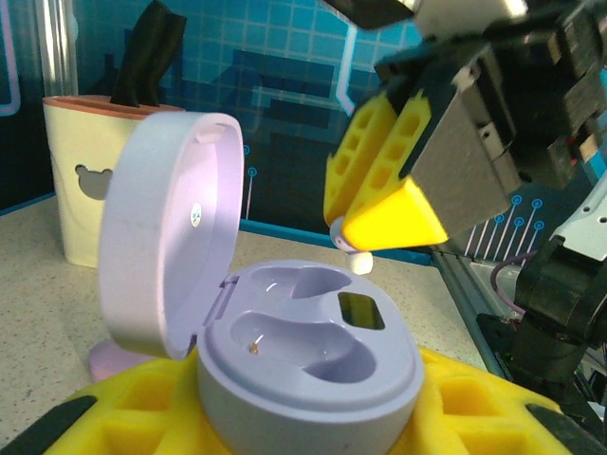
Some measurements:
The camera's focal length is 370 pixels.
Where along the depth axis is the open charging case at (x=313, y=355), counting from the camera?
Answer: 6.8 cm
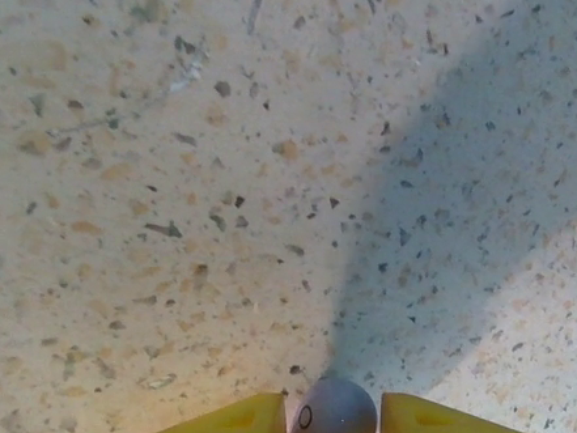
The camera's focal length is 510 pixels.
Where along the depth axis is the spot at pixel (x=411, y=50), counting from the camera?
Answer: 8.6 cm
